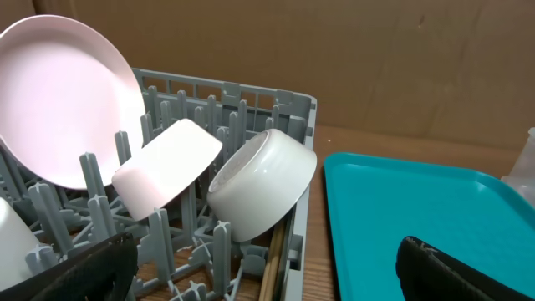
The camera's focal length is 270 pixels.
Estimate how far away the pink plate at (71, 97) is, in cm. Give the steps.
Physical size ≈ 18.1 cm
Opposite edges: (72, 20), (72, 188)
Size in pixels = 188 - 20 = 168 px
Depth = focal length · physical size / size in pixels = 270 · 18.1 / 168 = 29.1 cm
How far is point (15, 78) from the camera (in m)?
0.250
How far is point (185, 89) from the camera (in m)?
0.501
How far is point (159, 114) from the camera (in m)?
0.489
